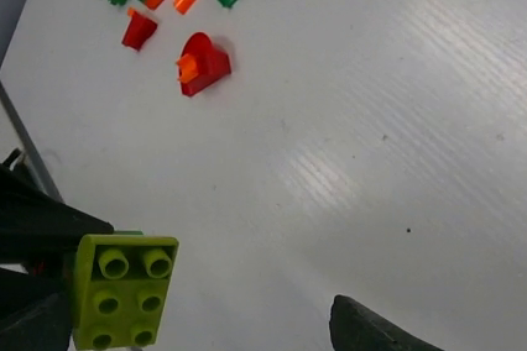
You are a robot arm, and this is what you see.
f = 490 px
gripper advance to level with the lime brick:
1.6 centimeters
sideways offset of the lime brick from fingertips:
left 2.8 centimeters
